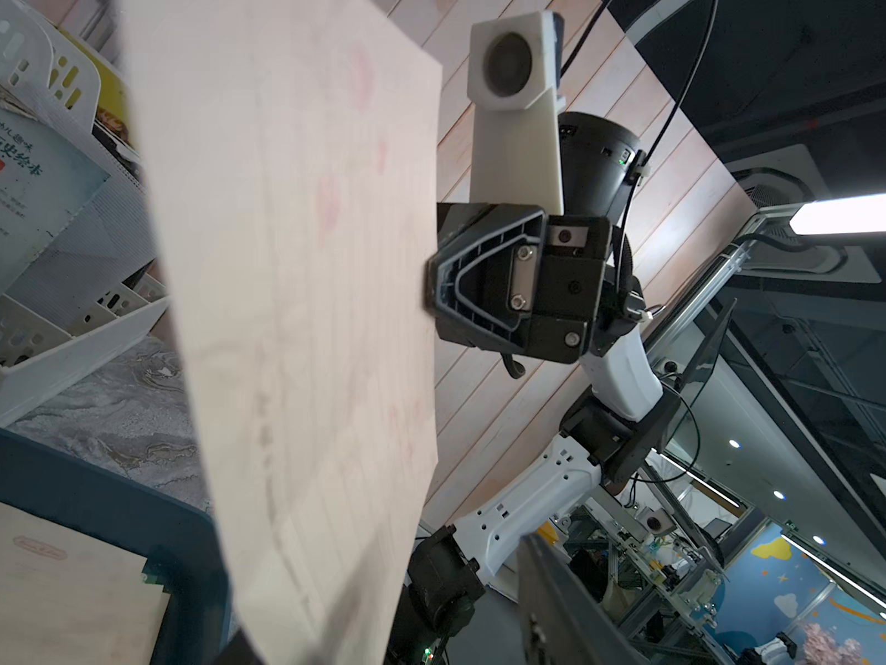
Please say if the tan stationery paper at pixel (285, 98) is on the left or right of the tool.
left
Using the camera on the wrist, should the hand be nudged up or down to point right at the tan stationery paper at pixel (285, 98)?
up
